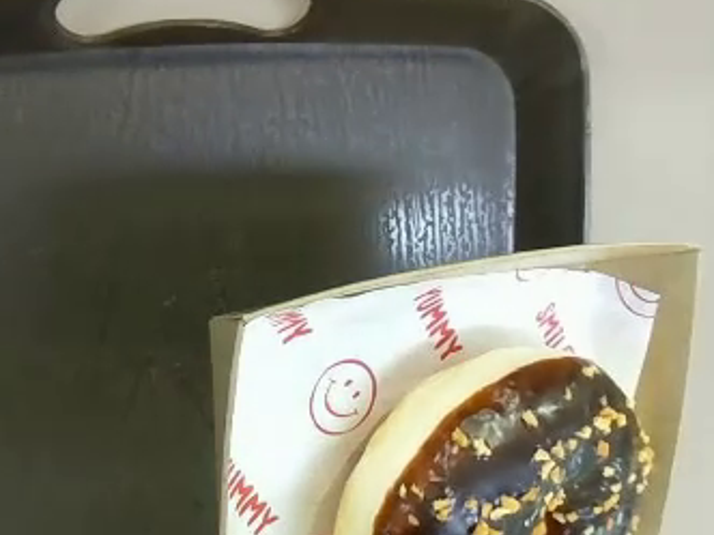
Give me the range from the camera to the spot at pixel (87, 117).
The camera is 25.5 centimeters from the spot at pixel (87, 117).
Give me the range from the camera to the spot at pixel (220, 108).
The camera is 26.9 centimeters from the spot at pixel (220, 108).
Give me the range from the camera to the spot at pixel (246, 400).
The camera is 14.3 centimeters from the spot at pixel (246, 400).
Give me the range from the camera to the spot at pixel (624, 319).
The camera is 18.8 centimeters from the spot at pixel (624, 319).
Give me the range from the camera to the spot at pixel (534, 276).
The camera is 17.3 centimeters from the spot at pixel (534, 276).
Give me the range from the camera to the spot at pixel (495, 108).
The camera is 29.8 centimeters from the spot at pixel (495, 108).
